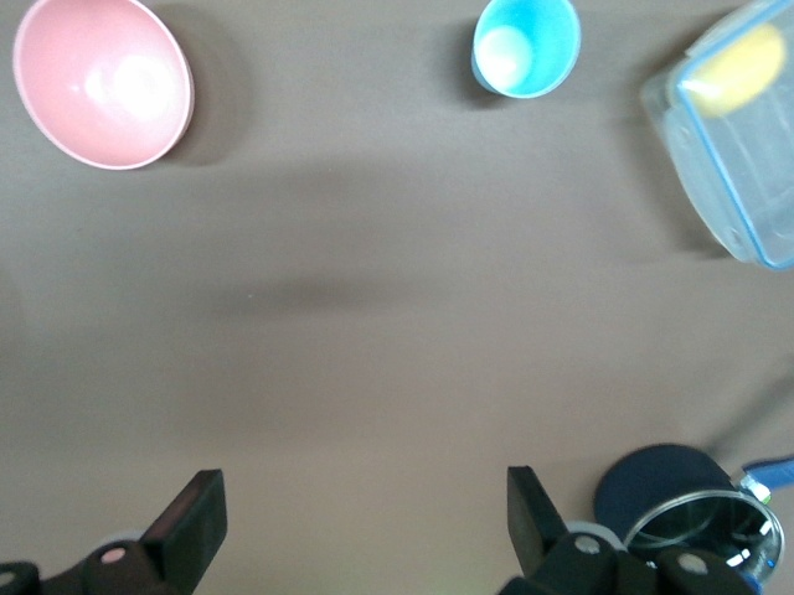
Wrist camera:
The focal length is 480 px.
[request] Operator check: the pink plate at pixel 101,67 left or right of TCP?
[reply] left
[request] Camera frame question: should the TCP go up or down to point at the pink plate at pixel 101,67?
[reply] up
[request] What's the along-axis gap between the gripper tips and the pink plate at pixel 101,67?
[reply] approx. 284 mm
